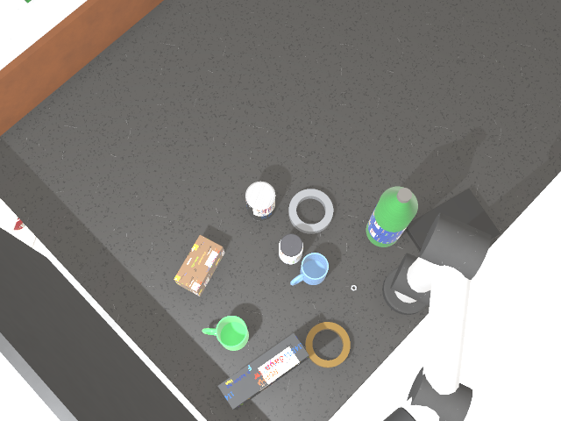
Tell me which of the can at (260, 201) and the point at (417, 336) sits nearer to the lens.
Answer:
can at (260, 201)
Tell me which of the point at (398, 281) and the point at (435, 124) sits nearer to the lens.
Answer:
point at (398, 281)
Along the viewing direction, how far away is the jar at (290, 248) in centimetres?
Answer:
163
How far into the scene is the box at (199, 265), counting from the camera in centimetres?
Answer:
164
Is the point at (499, 196) less than 110 centimeters out from the lens?
Answer:
no
Distance from the box at (199, 265) to the can at (260, 201) in centimetres?
Answer:
22
Work out how far the point at (367, 224) is from the camera's viewpoint. (in centimetres)
Answer:
172
What's the length of the vector from the point at (358, 206) to the jar at (290, 248) in centimetres?
Answer:
24
